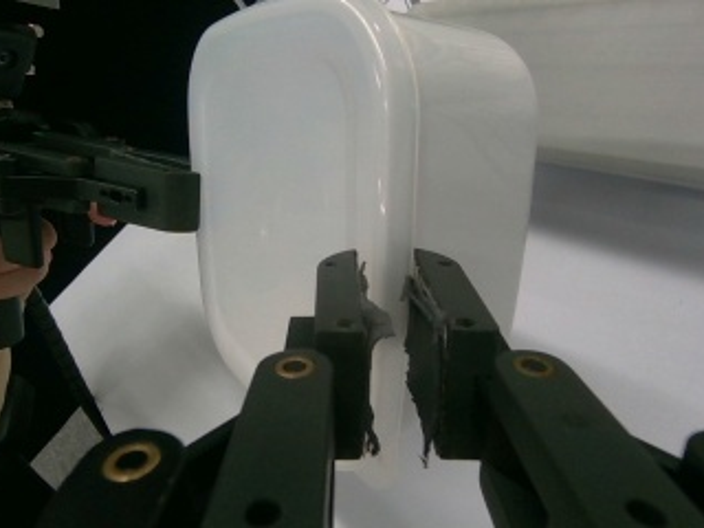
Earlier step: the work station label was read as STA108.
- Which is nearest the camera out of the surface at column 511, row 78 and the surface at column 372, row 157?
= surface at column 372, row 157
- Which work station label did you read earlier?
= STA108
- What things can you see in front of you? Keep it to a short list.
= White plastic container, black gripper jaws, another black gripper, part of a hand, white surface
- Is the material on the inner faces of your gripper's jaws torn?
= Yes, the material on the jaws' inner faces is ragged and torn.
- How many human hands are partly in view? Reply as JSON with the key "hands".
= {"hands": 1}
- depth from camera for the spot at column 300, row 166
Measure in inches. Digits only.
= 5.8
